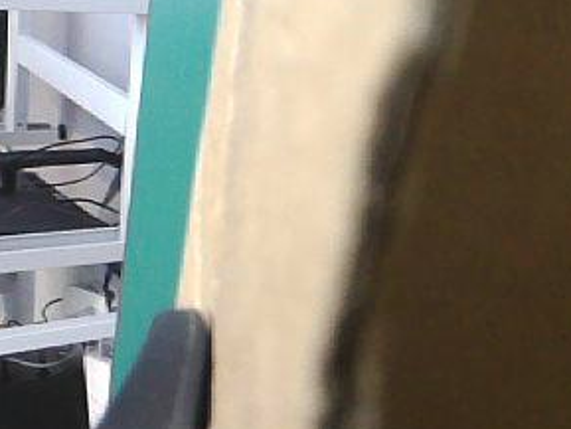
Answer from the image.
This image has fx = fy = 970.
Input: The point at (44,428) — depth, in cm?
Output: 275 centimeters.
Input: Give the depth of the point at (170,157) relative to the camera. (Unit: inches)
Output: 24 inches.
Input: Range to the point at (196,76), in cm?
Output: 57 centimeters.
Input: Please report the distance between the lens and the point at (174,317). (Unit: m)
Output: 0.11 meters.
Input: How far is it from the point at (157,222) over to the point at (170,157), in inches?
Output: 2 inches.
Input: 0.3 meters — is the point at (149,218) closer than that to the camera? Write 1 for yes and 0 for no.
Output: 0
